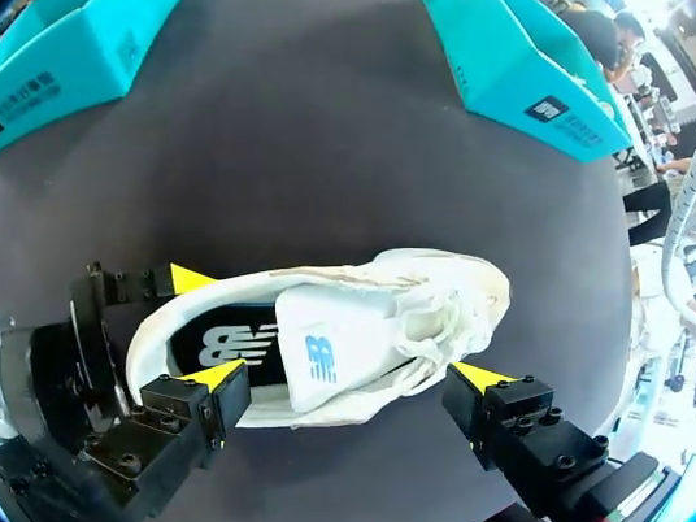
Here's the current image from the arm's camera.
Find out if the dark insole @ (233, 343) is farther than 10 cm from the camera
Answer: yes
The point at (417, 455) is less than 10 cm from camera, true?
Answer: no
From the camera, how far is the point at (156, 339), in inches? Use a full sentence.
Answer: In this image, the depth of the point at (156, 339) is roughly 4.4 in.
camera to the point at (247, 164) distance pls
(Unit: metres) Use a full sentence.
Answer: In camera coordinates, the point at (247, 164) has a depth of 0.219 m.
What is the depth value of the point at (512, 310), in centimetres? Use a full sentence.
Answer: From the lens, the point at (512, 310) is about 28.3 cm away.
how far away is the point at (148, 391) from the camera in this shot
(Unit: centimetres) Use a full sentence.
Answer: The point at (148, 391) sits 6.1 cm from the camera.
